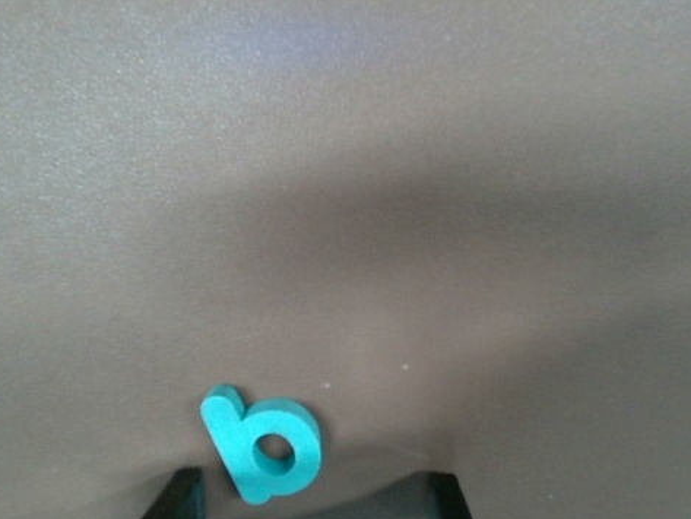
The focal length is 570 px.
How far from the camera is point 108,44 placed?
0.435ft

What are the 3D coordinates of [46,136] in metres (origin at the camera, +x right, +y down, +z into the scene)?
(-0.070, -0.029, 0.136)

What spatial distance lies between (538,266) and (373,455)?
0.066 m

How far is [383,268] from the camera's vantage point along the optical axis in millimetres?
141

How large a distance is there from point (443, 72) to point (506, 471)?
0.343 ft

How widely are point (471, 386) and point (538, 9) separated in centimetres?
9.2

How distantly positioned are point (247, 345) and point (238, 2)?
81 millimetres

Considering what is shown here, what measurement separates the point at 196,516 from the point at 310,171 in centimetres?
9.4

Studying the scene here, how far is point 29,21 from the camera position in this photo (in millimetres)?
132

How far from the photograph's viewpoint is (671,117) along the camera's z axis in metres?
0.135

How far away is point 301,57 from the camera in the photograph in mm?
133

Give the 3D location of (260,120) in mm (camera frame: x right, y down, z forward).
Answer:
(-20, -32, 135)

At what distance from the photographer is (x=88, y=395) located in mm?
146

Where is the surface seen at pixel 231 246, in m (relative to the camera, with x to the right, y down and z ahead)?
(-0.028, -0.003, 0.140)

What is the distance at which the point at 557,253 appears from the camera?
0.140 meters

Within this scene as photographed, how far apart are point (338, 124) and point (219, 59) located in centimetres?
3.1

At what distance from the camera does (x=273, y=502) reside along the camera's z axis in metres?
0.151

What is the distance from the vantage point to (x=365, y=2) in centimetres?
13.1
